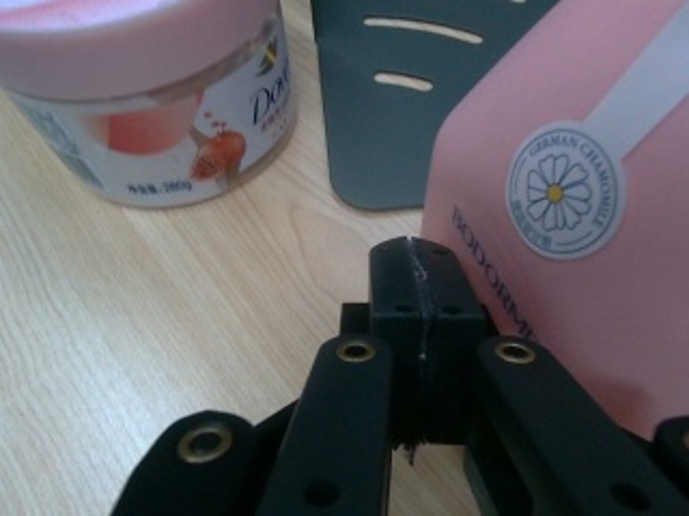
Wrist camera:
From where the camera stands, is point (608,84) or point (360,181) closer?
point (608,84)

Estimate the camera's range to point (123,334).
14.5 centimeters

Can you tell how much farther the camera is from point (302,183) than from point (242,302)?
2.3 centimeters

I need to know: is point (164,91) nearer the camera than point (1,188) is? Yes or no?
yes

